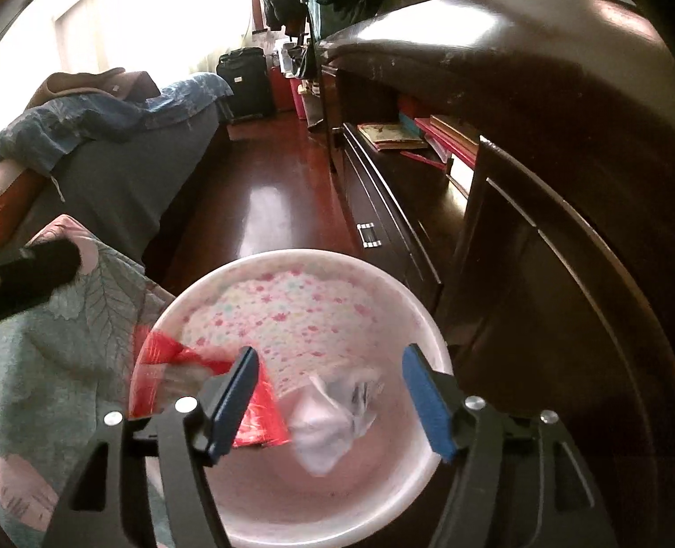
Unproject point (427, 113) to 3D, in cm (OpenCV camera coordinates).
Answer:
(20.2, -36.0, 51.3)

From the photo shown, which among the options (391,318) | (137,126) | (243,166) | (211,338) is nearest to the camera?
(391,318)

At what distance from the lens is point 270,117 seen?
220.4cm

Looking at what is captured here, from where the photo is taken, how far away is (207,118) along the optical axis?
1.268 meters

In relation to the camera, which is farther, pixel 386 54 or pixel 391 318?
pixel 386 54

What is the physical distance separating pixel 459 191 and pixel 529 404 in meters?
0.368

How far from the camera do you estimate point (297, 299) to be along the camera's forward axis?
0.259 meters

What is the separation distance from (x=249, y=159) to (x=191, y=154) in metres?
0.486

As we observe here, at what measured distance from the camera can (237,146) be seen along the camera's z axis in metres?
1.740

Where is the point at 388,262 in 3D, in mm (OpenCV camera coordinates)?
(89, -21, 474)

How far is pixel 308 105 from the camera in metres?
1.608

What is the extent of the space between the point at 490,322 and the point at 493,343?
0.016m

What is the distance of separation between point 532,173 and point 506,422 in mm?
120

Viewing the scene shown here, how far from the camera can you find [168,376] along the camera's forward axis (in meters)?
0.177

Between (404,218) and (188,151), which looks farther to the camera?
(188,151)

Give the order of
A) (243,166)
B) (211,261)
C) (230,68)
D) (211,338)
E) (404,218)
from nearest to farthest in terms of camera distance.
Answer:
1. (211,338)
2. (404,218)
3. (211,261)
4. (243,166)
5. (230,68)

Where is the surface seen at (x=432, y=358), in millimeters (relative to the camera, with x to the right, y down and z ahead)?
(58, 52, 156)

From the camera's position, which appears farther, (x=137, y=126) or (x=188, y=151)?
(x=188, y=151)

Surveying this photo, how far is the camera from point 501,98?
0.352 ft

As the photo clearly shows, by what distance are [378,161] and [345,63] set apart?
0.796 feet

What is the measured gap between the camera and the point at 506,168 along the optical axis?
129 mm

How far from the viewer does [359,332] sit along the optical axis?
0.868ft

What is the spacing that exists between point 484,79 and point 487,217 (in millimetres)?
92
